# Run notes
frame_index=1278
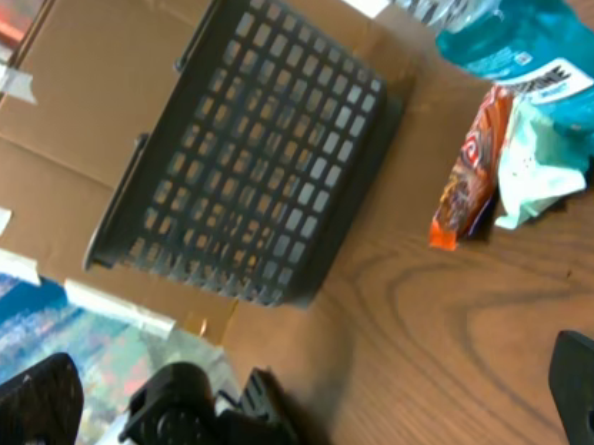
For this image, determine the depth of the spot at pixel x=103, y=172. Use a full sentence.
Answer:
The spot at pixel x=103, y=172 lies at roughly 868 mm from the camera.
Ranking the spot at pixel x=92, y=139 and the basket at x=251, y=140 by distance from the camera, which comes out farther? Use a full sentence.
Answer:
Given the spot at pixel x=92, y=139 and the basket at x=251, y=140, the farther one from the lens is the spot at pixel x=92, y=139.
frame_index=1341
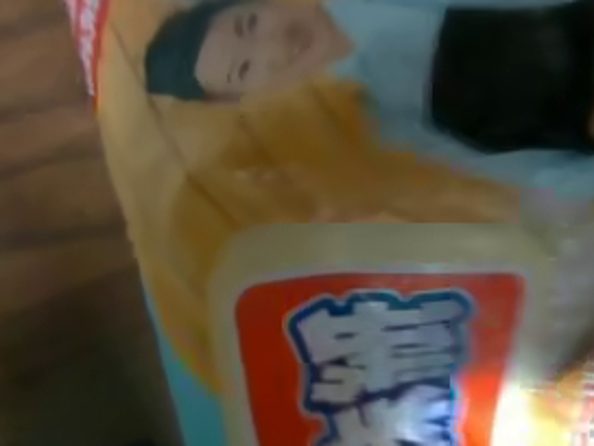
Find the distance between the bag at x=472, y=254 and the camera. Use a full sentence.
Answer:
Measured from the camera, the bag at x=472, y=254 is 92 mm away.
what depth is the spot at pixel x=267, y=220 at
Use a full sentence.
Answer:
From the lens, the spot at pixel x=267, y=220 is about 89 mm away.
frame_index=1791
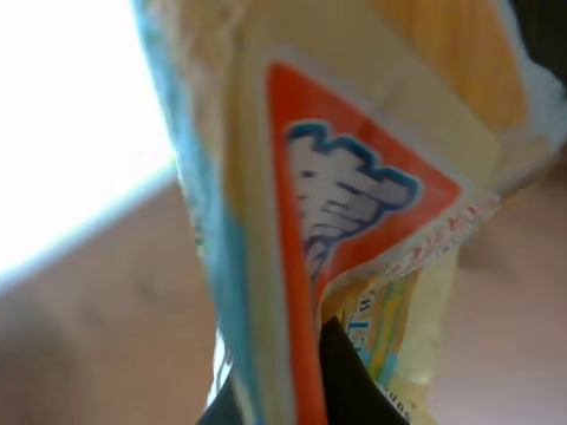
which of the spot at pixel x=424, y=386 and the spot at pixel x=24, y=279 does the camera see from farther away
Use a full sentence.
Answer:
Ranking the spot at pixel x=424, y=386 and the spot at pixel x=24, y=279 by depth, the farther comes out as the spot at pixel x=24, y=279.
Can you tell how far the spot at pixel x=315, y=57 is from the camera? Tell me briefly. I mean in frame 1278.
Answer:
The depth of the spot at pixel x=315, y=57 is 550 mm.
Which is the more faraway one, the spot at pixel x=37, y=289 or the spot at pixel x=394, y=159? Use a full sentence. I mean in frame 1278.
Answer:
Looking at the spot at pixel x=37, y=289 and the spot at pixel x=394, y=159, the one further back is the spot at pixel x=37, y=289.
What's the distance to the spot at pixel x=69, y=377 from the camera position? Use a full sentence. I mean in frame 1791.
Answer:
The camera is separated from the spot at pixel x=69, y=377 by 412 mm.
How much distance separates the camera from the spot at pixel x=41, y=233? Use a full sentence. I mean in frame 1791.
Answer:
Seen from the camera, the spot at pixel x=41, y=233 lies at a depth of 421 mm.
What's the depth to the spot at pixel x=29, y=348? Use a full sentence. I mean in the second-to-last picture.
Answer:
Measured from the camera, the spot at pixel x=29, y=348 is 187 mm away.
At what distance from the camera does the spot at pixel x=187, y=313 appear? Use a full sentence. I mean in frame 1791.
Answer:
The spot at pixel x=187, y=313 appears at a camera distance of 352 mm.
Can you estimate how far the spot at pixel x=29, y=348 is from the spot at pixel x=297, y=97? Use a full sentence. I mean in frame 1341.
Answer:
Measured in 3D, the distance from the spot at pixel x=297, y=97 to the spot at pixel x=29, y=348 is 128 mm.
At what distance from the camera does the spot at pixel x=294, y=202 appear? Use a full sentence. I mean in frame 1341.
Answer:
In camera coordinates, the spot at pixel x=294, y=202 has a depth of 88 mm.
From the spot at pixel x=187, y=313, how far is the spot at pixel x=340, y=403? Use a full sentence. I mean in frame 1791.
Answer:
The distance of the spot at pixel x=187, y=313 from the spot at pixel x=340, y=403 is about 316 mm.
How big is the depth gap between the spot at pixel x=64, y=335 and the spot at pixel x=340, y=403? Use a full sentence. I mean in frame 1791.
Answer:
The distance from the camera to the spot at pixel x=64, y=335 minus the distance to the spot at pixel x=340, y=403 comes out to 369 mm.
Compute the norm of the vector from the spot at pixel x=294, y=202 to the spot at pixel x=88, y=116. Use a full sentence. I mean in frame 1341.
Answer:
The Euclidean distance from the spot at pixel x=294, y=202 to the spot at pixel x=88, y=116 measures 97 mm.
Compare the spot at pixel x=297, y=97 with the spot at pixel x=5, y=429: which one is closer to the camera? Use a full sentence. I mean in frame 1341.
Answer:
Weighing the spot at pixel x=297, y=97 against the spot at pixel x=5, y=429 for camera distance, the nearer is the spot at pixel x=297, y=97.
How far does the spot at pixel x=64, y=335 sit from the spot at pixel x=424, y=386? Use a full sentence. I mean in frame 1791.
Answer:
The vector from the spot at pixel x=424, y=386 to the spot at pixel x=64, y=335 has a length of 382 mm.
